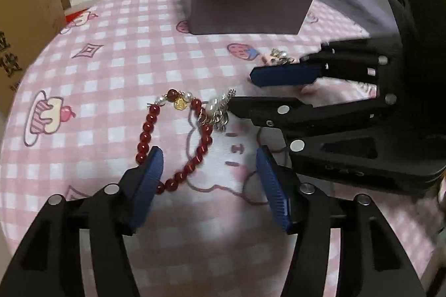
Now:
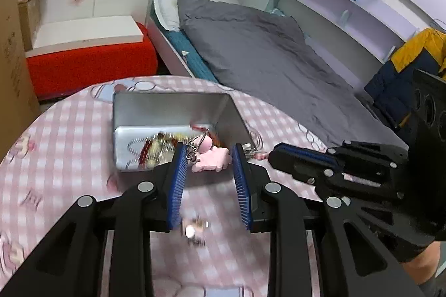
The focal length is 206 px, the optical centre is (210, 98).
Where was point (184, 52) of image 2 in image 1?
out of view
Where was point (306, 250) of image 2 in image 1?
on the gripper
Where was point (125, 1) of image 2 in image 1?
out of view
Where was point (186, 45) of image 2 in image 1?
out of view
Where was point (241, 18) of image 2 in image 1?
out of view
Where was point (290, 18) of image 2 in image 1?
out of view
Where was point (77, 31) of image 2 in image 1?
out of view
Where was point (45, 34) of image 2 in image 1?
out of view
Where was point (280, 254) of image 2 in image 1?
on the gripper
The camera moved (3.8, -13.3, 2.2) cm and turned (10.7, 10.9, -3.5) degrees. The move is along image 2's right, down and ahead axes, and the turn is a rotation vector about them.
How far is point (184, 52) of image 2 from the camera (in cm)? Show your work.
In image 1: out of view, so can't triangulate
Estimated depth ~ 98.2 cm
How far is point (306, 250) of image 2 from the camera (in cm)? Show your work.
In image 1: it moves with the camera, so can't triangulate
Estimated depth ~ 4.4 cm
